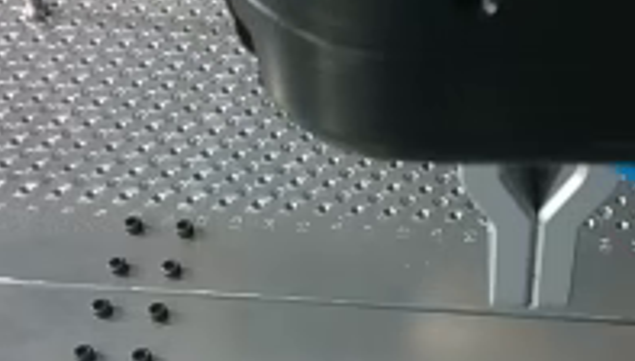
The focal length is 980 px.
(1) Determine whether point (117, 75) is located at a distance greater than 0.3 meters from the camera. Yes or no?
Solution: Yes.
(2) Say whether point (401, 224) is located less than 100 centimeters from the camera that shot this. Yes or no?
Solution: Yes.
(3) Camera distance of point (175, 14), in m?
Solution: 0.736
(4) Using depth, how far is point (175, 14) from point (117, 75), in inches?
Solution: 2.8
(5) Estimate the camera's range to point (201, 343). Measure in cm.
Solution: 53.5
